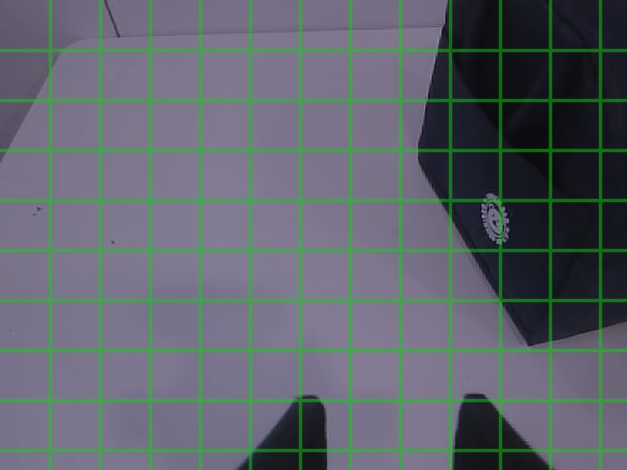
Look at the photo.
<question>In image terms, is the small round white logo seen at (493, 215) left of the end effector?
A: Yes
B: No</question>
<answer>B: No</answer>
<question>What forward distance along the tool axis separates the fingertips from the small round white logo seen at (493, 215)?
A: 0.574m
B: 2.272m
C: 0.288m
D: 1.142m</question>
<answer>C: 0.288m</answer>
